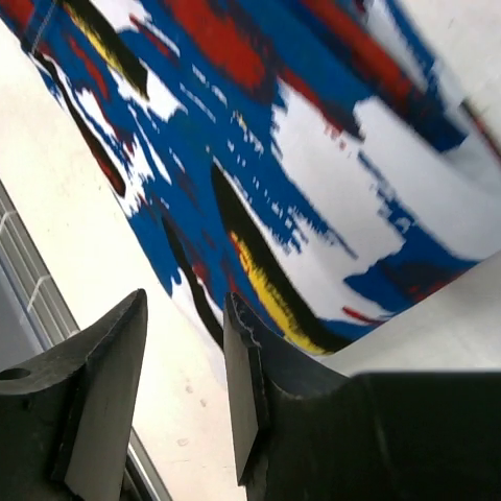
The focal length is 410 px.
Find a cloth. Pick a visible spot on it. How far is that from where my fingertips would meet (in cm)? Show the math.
Where the fingertips would meet: at (184, 302), depth ≈ 14.9 cm
Cloth: at (300, 164), depth ≈ 20.0 cm
Forward = object depth - fingertip depth = 20.0 - 14.9 = 5.1 cm
Right of the fingertips ≈ 5.4 cm
Down from the fingertips ≈ -6.2 cm
Straight-line distance = √(forward² + right² + down²) = √(5.1² + 5.4² + (-6.2)²) = 9.7 cm
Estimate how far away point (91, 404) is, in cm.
7.7
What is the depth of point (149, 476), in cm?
37.9
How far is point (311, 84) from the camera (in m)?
0.19
